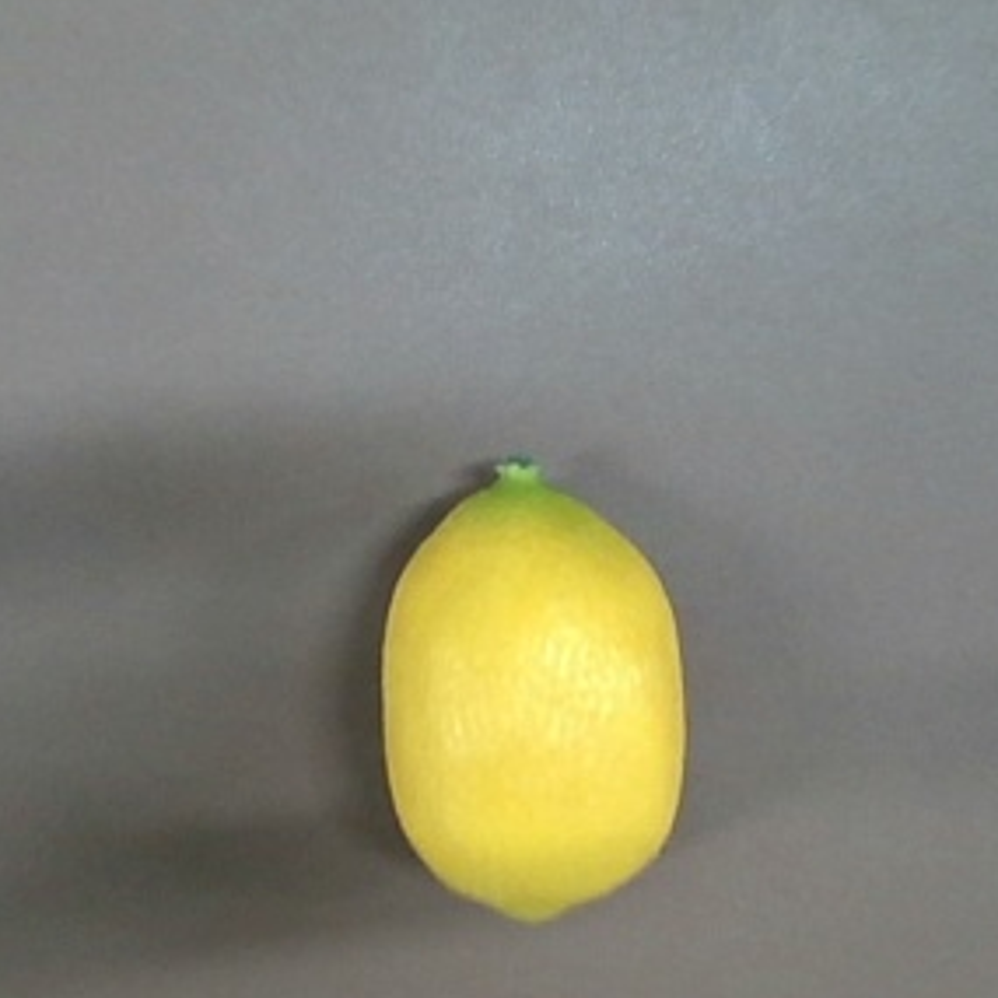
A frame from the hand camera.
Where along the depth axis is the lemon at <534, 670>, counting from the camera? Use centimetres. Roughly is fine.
about 25cm

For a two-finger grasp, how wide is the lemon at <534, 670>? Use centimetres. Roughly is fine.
about 6cm

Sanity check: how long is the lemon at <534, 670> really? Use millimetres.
about 95mm

